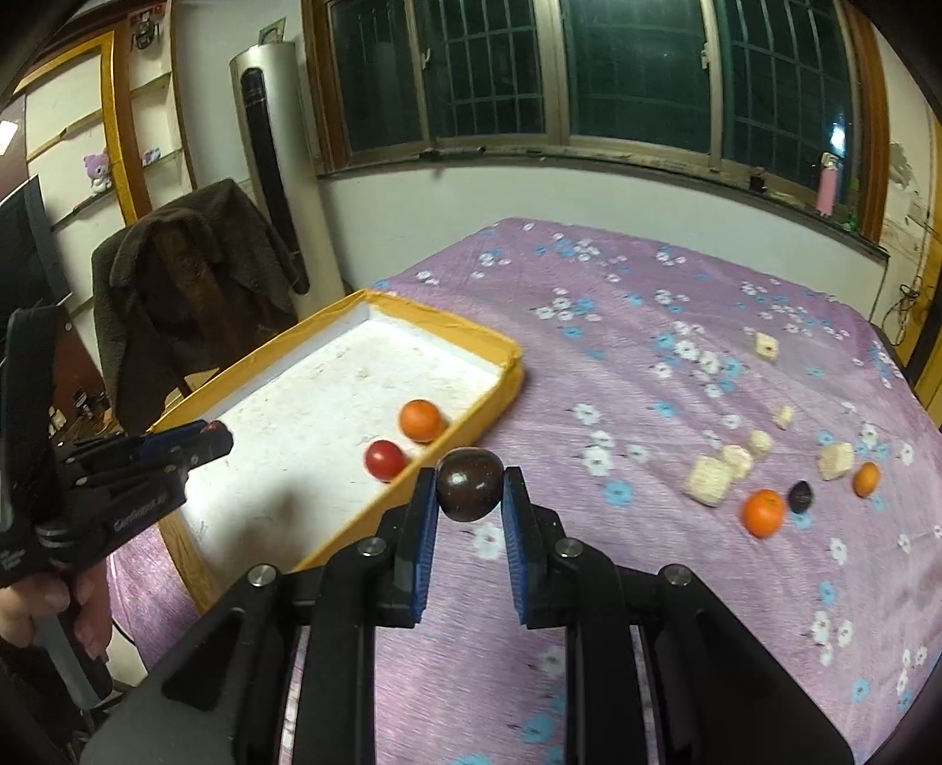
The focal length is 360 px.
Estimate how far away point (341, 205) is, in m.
1.74
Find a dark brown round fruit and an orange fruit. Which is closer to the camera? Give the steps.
Dark brown round fruit: at (469, 487), depth ~ 10.2 cm
Orange fruit: at (420, 418), depth ~ 25.7 cm
Comparison: 10.2 < 25.7
Closer to the camera: dark brown round fruit
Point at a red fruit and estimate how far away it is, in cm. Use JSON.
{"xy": [384, 458], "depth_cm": 23.5}
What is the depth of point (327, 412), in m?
0.30
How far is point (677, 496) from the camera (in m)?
0.21
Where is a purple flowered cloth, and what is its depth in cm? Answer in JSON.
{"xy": [646, 373], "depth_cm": 30.7}
